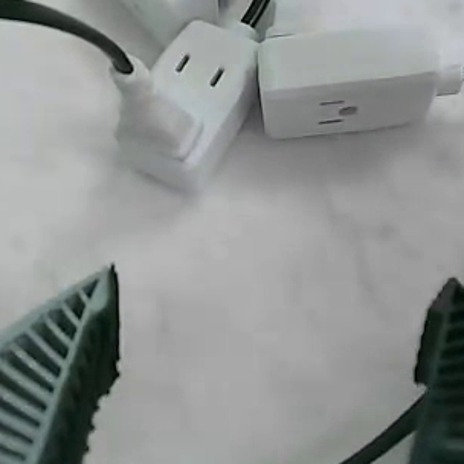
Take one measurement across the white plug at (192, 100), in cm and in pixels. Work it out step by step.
Physical size ~ 5.2 cm
Edges: (146, 173), (237, 31)
Size in pixels = sqrt((237 - 146)**2 + (173 - 31)**2) = 169 px
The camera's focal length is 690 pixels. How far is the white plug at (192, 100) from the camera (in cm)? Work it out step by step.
Distance from the camera = focal length * physical size / size in pixels = 690 * 5.2 / 169 = 21.2 cm
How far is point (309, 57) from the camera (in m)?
0.191
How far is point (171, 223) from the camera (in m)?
0.210
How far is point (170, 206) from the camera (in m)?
0.212
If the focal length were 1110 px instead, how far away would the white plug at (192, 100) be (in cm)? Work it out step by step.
Distance from the camera = focal length * physical size / size in pixels = 1110 * 5.2 / 169 = 34.2 cm
